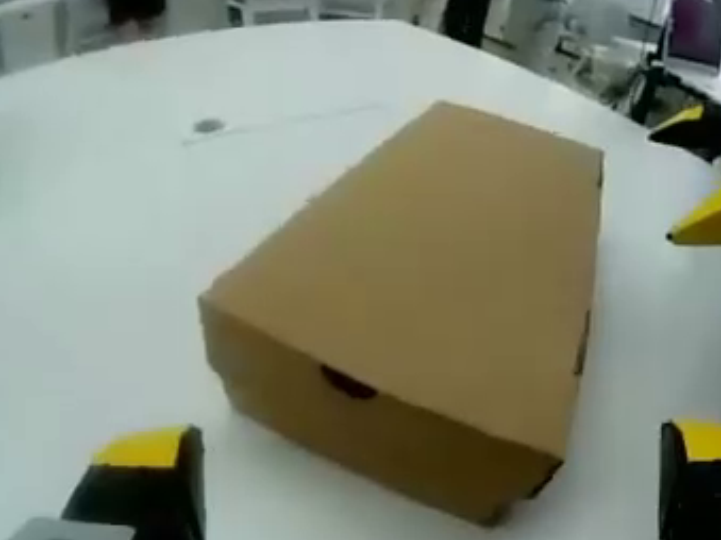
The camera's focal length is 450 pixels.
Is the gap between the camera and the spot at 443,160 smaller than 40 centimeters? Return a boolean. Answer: True
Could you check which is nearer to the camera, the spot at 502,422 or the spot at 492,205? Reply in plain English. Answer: Looking at the spot at 502,422 and the spot at 492,205, what sits nearer the lens is the spot at 502,422.
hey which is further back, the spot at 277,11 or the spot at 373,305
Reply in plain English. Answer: Comparing how far the spot at 277,11 and the spot at 373,305 are from the camera, the farther is the spot at 277,11.
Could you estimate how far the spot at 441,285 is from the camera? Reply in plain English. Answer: In camera coordinates, the spot at 441,285 has a depth of 19.7 centimeters.
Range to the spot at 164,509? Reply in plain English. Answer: The range from the camera to the spot at 164,509 is 7.5 centimeters.
